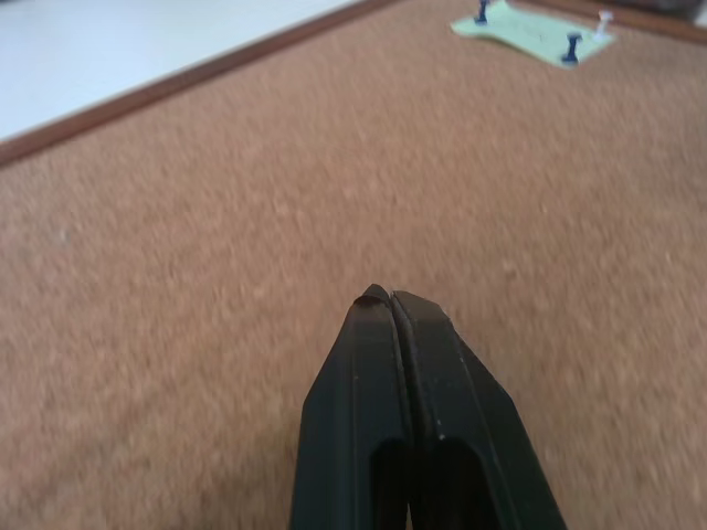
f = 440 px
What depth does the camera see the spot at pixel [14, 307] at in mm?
133 mm
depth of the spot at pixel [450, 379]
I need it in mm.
66 mm
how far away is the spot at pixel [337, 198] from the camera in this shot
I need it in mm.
158 mm
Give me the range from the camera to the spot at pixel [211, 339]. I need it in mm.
122 mm
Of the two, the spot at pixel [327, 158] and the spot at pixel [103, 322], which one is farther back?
the spot at pixel [327, 158]
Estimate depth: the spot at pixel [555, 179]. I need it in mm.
160 mm
